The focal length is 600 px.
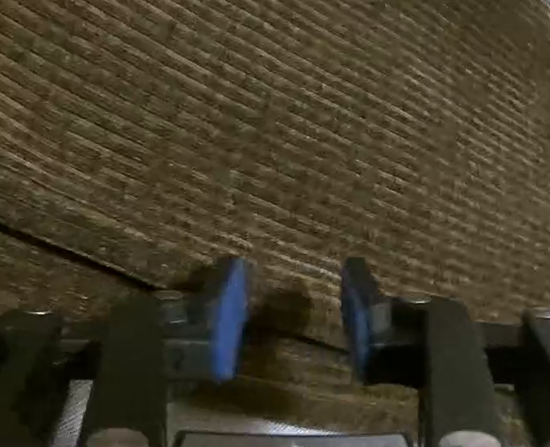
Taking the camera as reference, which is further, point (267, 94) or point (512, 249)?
point (512, 249)

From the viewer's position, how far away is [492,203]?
0.865 feet

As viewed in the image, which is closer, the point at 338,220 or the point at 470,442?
the point at 470,442

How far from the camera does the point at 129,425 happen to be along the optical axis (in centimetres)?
7.0

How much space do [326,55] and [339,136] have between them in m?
0.033

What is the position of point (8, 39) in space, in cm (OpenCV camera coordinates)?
(-8.3, -5.4, 16.5)

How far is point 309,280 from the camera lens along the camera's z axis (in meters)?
0.212

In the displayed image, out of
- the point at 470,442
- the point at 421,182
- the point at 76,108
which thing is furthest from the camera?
the point at 421,182

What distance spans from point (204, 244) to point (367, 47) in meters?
0.111

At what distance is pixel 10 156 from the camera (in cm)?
16.1

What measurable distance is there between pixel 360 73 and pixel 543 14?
0.432 feet

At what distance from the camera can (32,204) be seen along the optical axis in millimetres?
163

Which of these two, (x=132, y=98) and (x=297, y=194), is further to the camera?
(x=297, y=194)

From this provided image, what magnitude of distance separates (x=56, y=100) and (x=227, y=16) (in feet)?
0.247

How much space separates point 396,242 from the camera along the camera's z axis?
23.4 cm

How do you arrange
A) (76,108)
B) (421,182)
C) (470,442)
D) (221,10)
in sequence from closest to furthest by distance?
(470,442) → (76,108) → (221,10) → (421,182)

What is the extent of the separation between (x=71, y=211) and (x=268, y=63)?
0.094 meters

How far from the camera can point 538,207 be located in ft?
0.920

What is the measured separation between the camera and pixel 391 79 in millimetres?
245

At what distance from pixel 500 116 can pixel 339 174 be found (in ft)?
0.341

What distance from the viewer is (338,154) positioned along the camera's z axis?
0.227m

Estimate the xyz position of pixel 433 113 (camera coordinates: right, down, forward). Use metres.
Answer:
(0.070, -0.047, 0.254)

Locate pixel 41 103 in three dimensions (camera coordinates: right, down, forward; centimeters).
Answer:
(-7.1, -3.4, 17.0)
